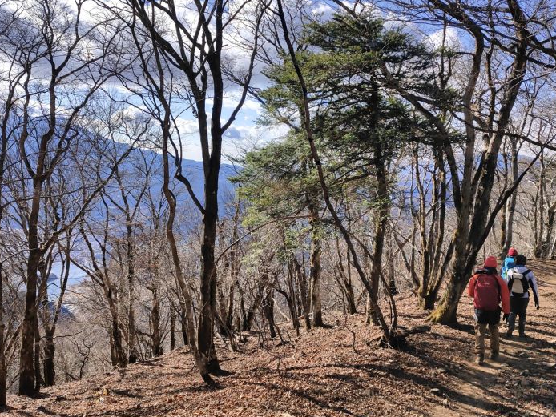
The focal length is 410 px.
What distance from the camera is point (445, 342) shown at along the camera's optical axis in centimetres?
790

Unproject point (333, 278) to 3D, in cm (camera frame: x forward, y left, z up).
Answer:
(2124, -290, -368)

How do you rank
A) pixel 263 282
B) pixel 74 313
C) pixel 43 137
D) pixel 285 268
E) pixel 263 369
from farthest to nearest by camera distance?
pixel 74 313 > pixel 285 268 > pixel 263 282 > pixel 43 137 > pixel 263 369

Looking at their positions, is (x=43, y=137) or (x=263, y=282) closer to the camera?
(x=43, y=137)

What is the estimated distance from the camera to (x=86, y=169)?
44.6ft

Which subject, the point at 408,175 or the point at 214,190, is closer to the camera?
the point at 214,190

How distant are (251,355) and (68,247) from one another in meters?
6.48

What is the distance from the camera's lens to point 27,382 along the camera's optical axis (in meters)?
9.42

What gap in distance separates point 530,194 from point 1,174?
86.7ft

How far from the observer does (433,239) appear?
12556mm

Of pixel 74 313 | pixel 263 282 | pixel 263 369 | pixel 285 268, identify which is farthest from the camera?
pixel 74 313

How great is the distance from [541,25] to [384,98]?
11.0 ft

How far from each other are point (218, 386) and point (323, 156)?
520cm

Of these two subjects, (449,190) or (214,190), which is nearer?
(214,190)

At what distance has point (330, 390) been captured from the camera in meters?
5.82

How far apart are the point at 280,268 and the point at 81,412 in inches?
235

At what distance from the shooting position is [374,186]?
29.0 feet

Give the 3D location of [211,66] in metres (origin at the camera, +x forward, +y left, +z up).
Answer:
(7.54, 1.23, 2.64)

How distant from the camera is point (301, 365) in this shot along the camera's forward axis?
7.32m

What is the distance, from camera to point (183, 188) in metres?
19.9

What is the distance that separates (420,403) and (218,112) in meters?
5.84

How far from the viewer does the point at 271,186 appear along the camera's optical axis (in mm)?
9176

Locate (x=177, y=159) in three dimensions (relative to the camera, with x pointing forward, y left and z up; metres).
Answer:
(7.42, 1.84, 0.89)
